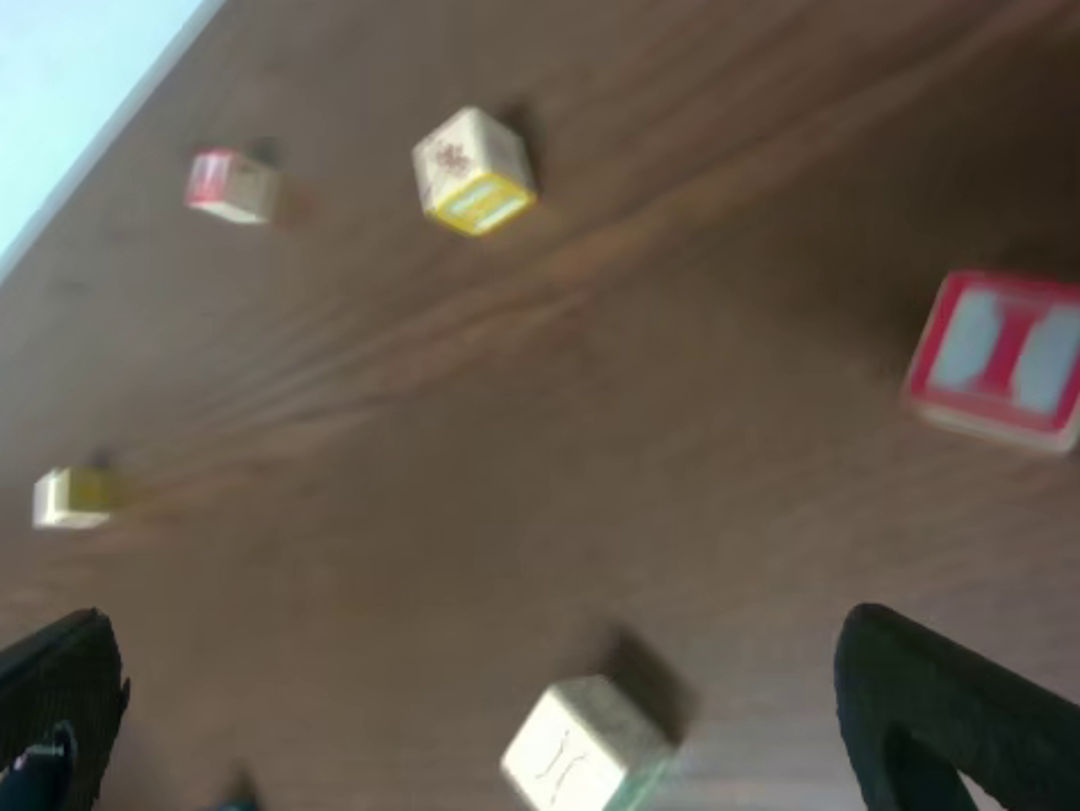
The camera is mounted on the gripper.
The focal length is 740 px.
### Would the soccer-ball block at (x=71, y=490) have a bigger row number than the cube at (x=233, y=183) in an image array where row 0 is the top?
Yes

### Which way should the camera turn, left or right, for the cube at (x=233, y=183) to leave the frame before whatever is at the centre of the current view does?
Right

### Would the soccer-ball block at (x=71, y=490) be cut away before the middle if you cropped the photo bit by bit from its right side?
No

